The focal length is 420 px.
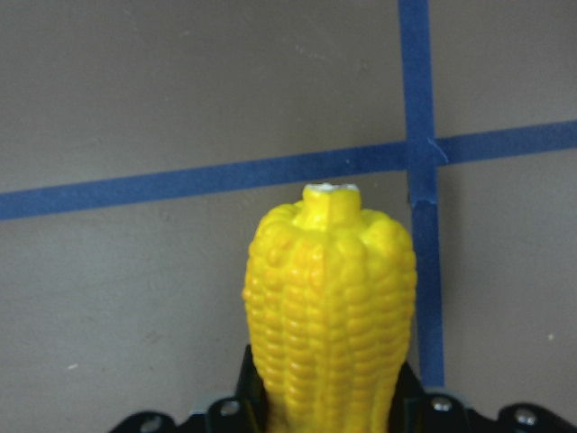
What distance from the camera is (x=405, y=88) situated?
145 millimetres

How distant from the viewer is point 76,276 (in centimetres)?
16.2

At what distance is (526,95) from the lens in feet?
0.480

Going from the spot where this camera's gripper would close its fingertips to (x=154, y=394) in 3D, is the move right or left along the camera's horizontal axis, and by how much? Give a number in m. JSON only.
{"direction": "left", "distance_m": 0.069}

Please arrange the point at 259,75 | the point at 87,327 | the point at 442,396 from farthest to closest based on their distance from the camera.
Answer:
the point at 87,327 → the point at 259,75 → the point at 442,396

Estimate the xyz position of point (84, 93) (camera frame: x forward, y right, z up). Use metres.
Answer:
(0.144, -0.071, 0.043)

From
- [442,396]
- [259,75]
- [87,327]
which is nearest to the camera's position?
[442,396]

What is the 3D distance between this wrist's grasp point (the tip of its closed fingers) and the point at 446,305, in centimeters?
5.6

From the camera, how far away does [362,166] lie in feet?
0.499

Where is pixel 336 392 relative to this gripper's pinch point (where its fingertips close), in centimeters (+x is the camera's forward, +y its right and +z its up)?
(-4.9, 0.0, 1.1)

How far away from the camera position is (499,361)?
0.570 ft

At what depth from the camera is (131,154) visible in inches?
5.90

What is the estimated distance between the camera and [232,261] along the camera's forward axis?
161 mm

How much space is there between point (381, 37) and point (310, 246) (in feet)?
0.264

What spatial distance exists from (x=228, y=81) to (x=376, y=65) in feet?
0.167

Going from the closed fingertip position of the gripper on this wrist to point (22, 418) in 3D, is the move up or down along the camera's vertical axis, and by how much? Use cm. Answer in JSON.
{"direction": "down", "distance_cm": 2.8}

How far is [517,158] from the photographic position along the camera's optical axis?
0.152 meters

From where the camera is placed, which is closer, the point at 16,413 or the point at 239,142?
the point at 239,142

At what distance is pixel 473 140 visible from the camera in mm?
150

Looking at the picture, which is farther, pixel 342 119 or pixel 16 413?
pixel 16 413

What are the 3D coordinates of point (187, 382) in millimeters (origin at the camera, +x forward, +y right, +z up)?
(174, -43, -68)

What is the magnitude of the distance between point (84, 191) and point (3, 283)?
0.051m

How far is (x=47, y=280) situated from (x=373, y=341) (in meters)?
0.128

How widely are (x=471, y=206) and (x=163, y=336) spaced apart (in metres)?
0.130

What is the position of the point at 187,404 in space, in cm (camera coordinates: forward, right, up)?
(17.7, -4.3, -7.9)
